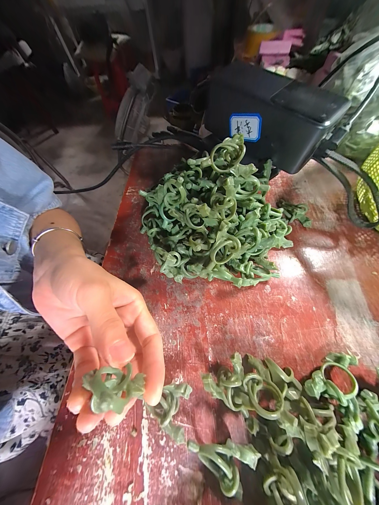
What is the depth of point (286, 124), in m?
0.14
